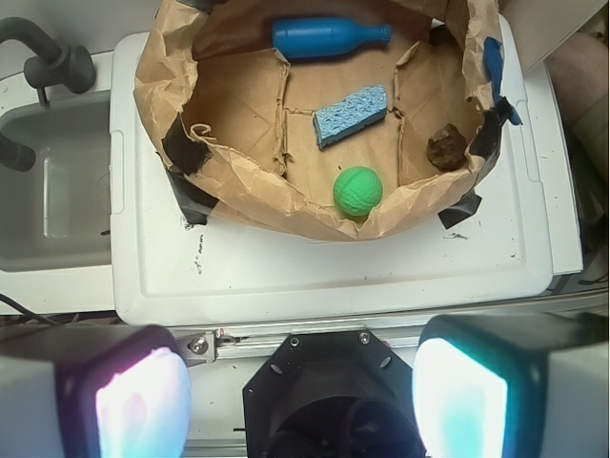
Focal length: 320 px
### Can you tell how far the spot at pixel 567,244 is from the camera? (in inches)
11.2 in.

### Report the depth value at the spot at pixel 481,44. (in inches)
7.6 in.

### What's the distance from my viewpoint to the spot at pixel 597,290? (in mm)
287 mm.

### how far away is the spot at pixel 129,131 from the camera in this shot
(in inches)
12.1 in.

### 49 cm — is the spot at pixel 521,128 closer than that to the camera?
Yes.

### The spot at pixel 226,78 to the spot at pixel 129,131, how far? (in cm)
11.0 cm.

